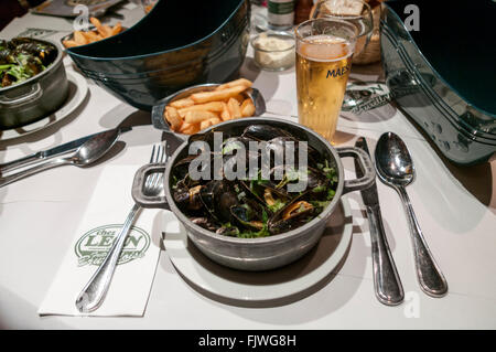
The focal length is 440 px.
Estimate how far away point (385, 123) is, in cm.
57.6
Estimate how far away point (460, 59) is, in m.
0.561
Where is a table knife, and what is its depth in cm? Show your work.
Location: (379, 245)
Opposite edges: (359, 139), (392, 305)
Size in the image = √((392 - 359)² + (305 - 139)²) = 169 px
Actual size ≈ 15.4 cm
Depth = focal length × actual size / size in the image = 440 × 15.4 / 169 = 40.1 cm
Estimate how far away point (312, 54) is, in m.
0.484
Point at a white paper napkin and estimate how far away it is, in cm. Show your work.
Location: (99, 244)
Opposite edges: (87, 315), (137, 167)
Size in the image = √((137 - 87)² + (315 - 167)²) = 156 px
Actual size ≈ 15.4 cm
Depth = focal length × actual size / size in the image = 440 × 15.4 / 156 = 43.4 cm
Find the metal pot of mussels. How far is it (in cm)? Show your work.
Location: (256, 195)
Opposite edges: (135, 200), (373, 180)
Size in the image = √((373 - 135)² + (200 - 180)²) = 239 px
Actual size ≈ 21.2 cm
Depth = focal length × actual size / size in the image = 440 × 21.2 / 239 = 39.0 cm
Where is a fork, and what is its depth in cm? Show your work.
Location: (114, 254)
Opposite edges: (83, 311), (164, 152)
Size in the image = √((164 - 83)² + (311 - 152)²) = 178 px
Actual size ≈ 16.5 cm
Depth = focal length × actual size / size in the image = 440 × 16.5 / 178 = 40.8 cm
